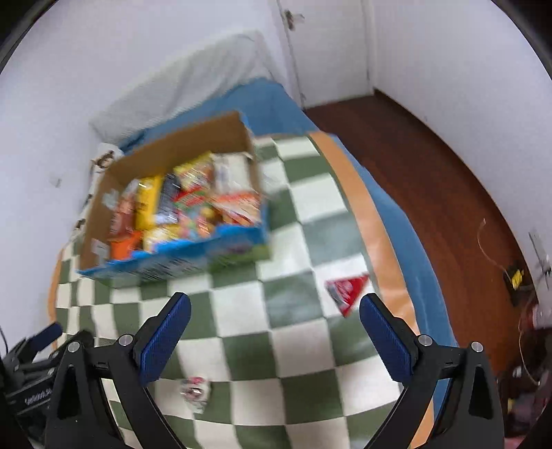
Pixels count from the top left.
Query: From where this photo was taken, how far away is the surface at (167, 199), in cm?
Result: 36.3
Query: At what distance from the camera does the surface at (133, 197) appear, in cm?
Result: 33.9
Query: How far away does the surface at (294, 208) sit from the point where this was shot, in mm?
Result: 344
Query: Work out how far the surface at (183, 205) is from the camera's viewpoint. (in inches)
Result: 13.8
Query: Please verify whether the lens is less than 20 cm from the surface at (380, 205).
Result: no
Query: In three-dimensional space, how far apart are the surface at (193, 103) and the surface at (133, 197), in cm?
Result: 145.0
